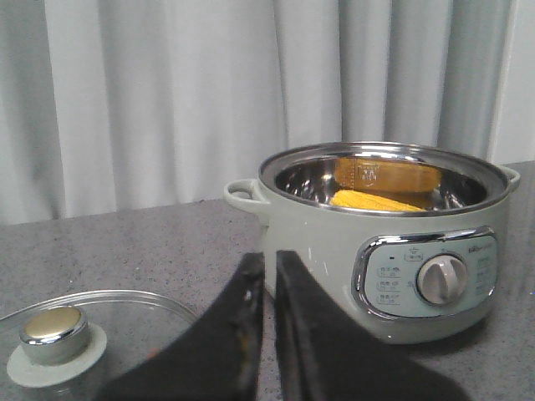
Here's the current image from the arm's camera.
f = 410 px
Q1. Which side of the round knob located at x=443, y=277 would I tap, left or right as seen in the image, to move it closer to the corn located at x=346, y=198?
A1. Right.

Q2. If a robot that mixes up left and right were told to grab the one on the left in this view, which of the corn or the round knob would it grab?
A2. The round knob.

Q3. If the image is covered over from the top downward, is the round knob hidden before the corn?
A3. No.

